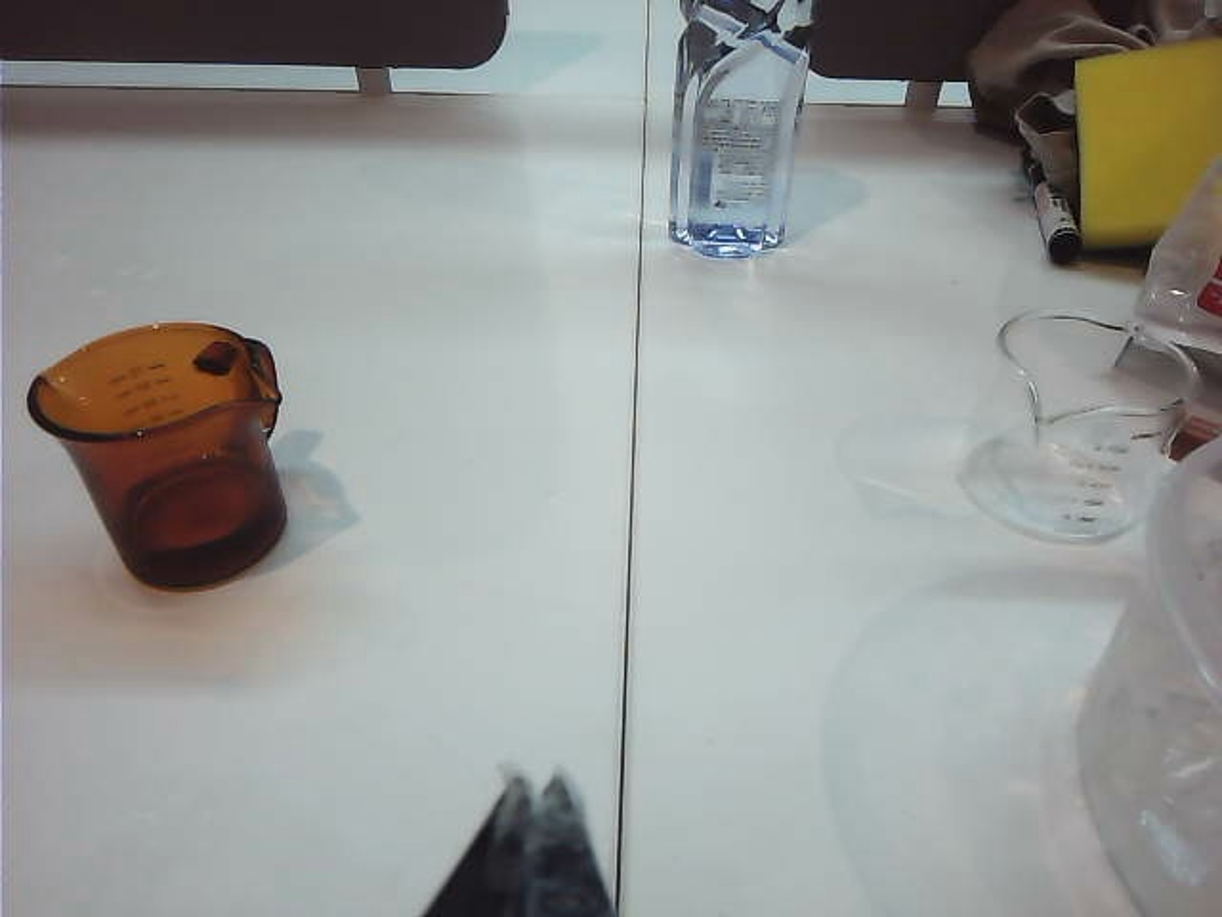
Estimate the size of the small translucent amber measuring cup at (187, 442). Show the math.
Physical size ≈ 8.0 cm
Edges: (118, 333), (261, 559)
Size in pixels = sqrt((261 - 118)^2 + (559 - 333)^2) = 267 px
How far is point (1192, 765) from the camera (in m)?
0.176
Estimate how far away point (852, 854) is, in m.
0.205
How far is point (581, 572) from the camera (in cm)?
27.4
